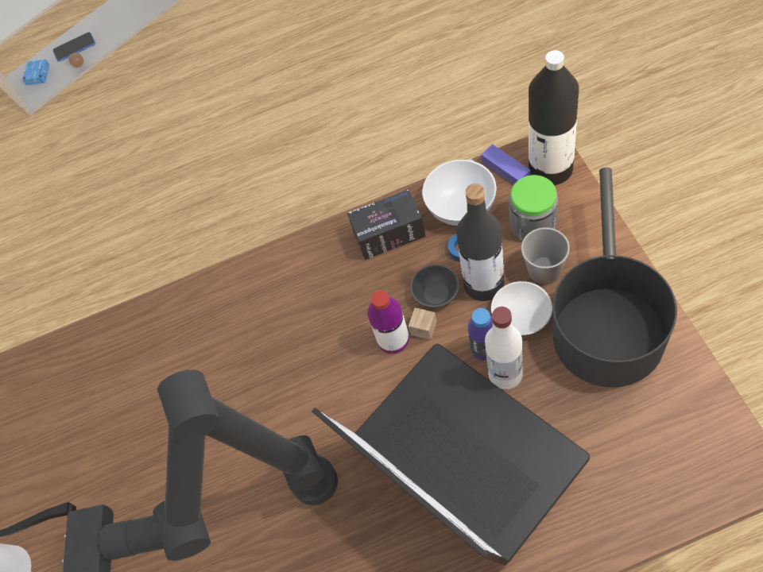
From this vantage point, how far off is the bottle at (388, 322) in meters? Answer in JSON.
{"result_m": 1.45}
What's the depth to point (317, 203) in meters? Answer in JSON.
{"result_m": 2.49}
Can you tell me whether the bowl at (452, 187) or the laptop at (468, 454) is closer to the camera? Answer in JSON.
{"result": "laptop"}
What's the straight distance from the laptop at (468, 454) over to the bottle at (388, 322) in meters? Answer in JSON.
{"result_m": 0.26}
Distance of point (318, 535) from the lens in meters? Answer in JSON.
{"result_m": 1.41}
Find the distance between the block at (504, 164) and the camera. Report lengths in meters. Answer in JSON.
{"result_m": 1.68}
